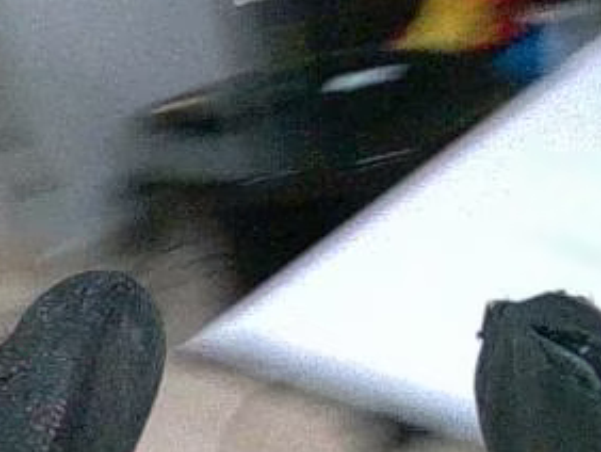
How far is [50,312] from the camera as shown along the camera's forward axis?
0.271 feet

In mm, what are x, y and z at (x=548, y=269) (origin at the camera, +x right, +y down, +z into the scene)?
(132, 24, 473)

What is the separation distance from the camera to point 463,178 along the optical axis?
610 mm

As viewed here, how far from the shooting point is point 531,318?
0.298ft

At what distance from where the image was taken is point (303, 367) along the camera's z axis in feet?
1.431

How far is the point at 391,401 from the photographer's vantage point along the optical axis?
405 mm

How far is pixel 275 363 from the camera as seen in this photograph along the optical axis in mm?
446

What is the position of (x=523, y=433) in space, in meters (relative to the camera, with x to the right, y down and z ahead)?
(0.022, 0.020, 0.086)

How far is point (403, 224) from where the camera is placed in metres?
0.559

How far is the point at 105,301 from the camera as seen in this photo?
8.5cm

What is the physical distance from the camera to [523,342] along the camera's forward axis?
0.289 ft
